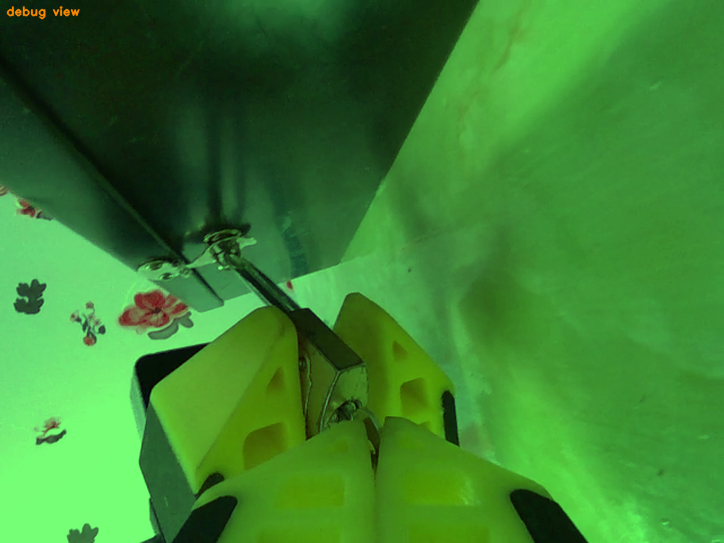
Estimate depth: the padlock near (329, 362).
0.093 metres
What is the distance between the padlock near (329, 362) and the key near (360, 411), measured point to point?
0.013 metres
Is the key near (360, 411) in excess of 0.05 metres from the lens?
yes
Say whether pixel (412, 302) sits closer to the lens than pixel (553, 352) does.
no
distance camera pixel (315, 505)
0.071 metres
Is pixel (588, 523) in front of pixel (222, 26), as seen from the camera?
no
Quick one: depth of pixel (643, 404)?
0.068 metres
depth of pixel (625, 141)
0.056 metres
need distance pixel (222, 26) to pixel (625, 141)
0.056 metres
